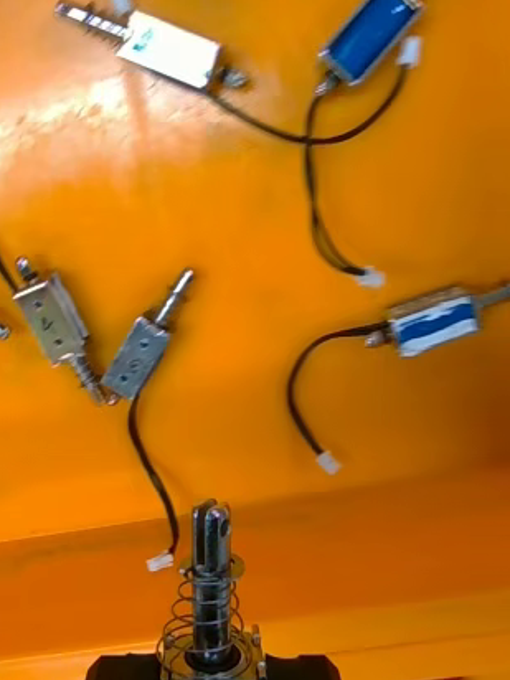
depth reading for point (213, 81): 21 cm
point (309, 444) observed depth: 25 cm
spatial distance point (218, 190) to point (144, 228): 3 cm
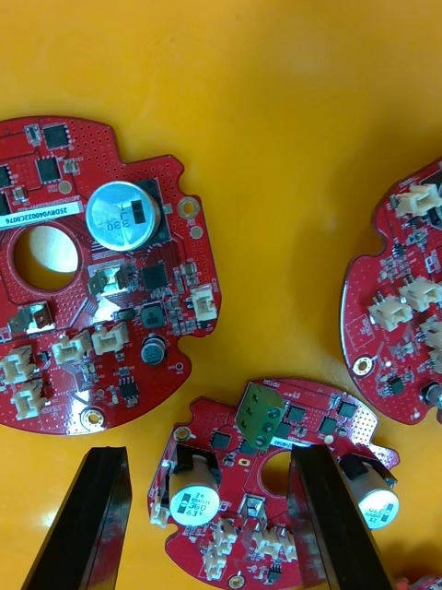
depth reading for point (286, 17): 9 cm
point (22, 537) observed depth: 15 cm
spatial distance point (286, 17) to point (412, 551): 22 cm
